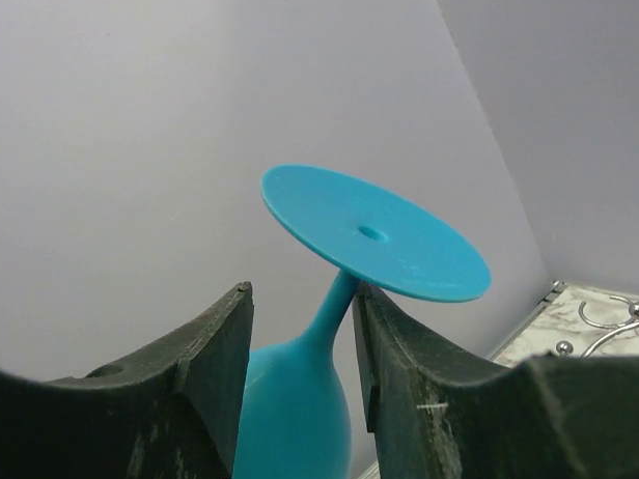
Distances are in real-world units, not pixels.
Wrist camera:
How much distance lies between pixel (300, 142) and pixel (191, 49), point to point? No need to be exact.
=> Around 19 cm
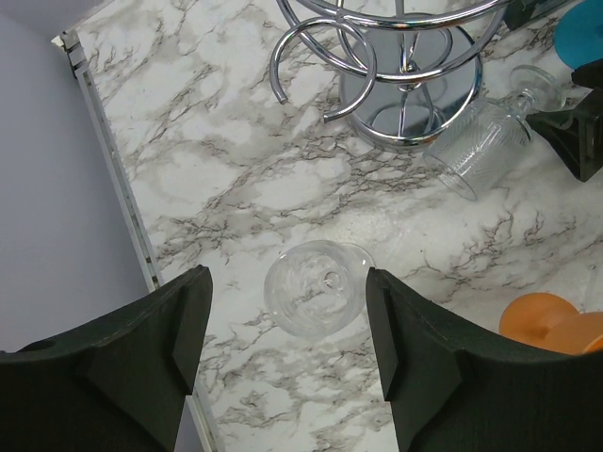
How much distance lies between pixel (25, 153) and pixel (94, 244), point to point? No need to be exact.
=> Around 13 cm
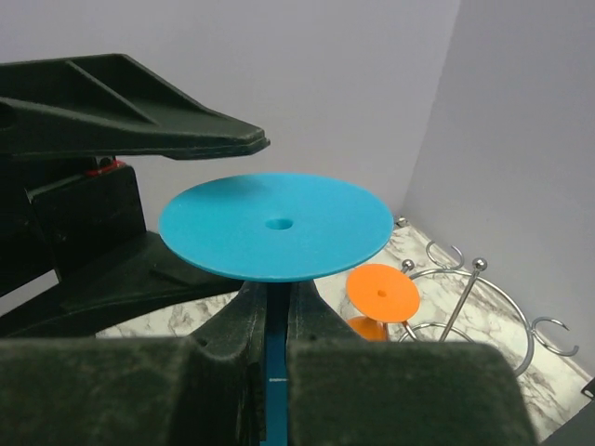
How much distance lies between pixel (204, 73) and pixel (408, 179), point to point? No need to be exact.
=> Around 55 cm
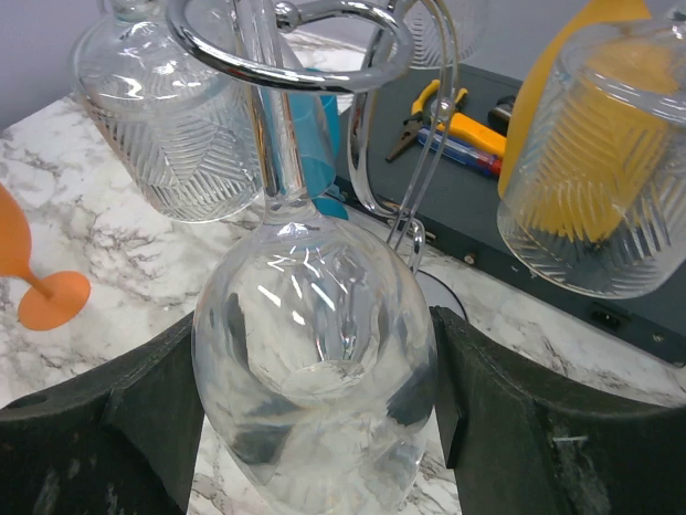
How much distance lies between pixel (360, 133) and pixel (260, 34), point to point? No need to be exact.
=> Around 12 cm
